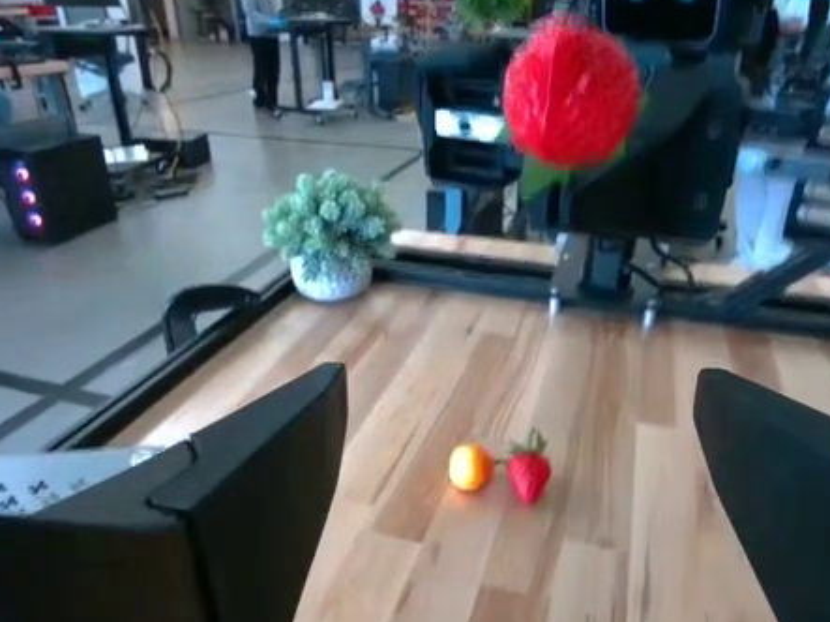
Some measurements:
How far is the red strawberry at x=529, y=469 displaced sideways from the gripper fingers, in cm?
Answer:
right 3.2 centimeters
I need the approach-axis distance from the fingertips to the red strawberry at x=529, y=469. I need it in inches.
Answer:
approx. 10.5 inches
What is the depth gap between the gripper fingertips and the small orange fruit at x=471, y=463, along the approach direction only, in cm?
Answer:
approx. 27.5 centimeters
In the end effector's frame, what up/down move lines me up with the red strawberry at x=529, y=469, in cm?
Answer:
down 20.6 centimeters
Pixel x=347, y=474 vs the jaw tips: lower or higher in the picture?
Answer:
lower
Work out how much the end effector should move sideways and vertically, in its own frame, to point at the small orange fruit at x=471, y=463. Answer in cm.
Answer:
left 0.9 centimeters / down 20.7 centimeters
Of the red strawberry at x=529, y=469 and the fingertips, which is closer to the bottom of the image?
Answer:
the red strawberry at x=529, y=469
